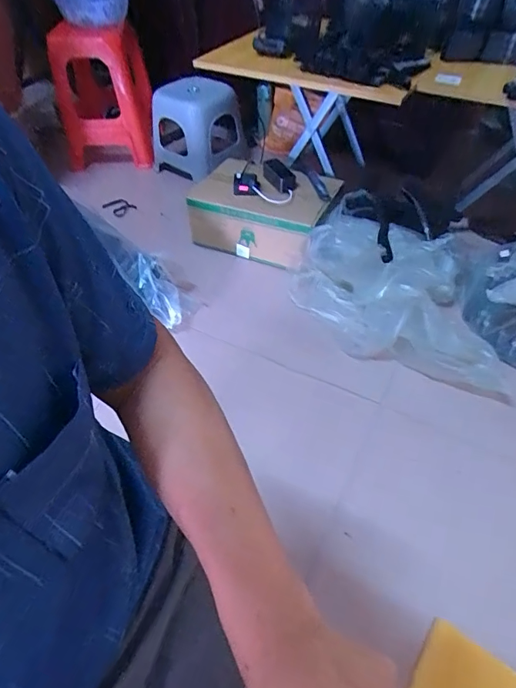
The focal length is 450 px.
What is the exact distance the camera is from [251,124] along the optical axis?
71.67 inches

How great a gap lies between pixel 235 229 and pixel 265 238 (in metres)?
0.10

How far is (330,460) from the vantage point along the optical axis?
3.247 feet

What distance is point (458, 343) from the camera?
3.595 feet

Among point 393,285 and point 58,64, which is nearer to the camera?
point 393,285

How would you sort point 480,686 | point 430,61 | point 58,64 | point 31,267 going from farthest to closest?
1. point 58,64
2. point 430,61
3. point 480,686
4. point 31,267

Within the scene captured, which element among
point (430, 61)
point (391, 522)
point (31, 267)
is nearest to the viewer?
point (31, 267)

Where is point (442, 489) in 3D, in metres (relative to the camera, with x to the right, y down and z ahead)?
(0.388, 0.307, 0.937)

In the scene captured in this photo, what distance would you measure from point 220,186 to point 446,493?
1.05 meters

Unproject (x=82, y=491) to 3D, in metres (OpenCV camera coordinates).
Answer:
(-0.117, 0.098, 0.295)

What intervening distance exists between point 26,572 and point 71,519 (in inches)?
1.49

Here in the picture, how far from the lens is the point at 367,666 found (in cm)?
27.6

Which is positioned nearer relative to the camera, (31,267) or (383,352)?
(31,267)

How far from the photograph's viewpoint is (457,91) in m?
1.14

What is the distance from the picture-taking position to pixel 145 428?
0.33m

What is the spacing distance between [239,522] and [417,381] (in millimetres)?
890

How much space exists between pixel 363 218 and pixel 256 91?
0.89m

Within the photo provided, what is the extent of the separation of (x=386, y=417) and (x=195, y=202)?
0.84m

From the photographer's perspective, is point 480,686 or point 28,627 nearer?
point 28,627

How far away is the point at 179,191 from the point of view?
171.9cm

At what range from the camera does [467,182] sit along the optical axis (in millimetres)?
1435

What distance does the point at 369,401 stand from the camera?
3.518 ft

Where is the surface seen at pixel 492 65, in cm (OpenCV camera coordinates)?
(60.9, -72.3, 115.6)
